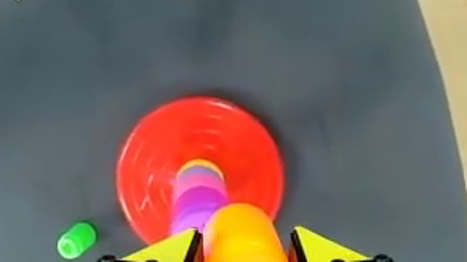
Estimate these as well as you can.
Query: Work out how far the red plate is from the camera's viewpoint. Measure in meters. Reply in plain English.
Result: Somewhere near 0.327 m.
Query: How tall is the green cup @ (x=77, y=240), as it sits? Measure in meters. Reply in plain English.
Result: Its top is 0.054 m up.
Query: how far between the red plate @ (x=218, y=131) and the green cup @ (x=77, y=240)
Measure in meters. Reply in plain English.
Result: Roughly 0.179 m.
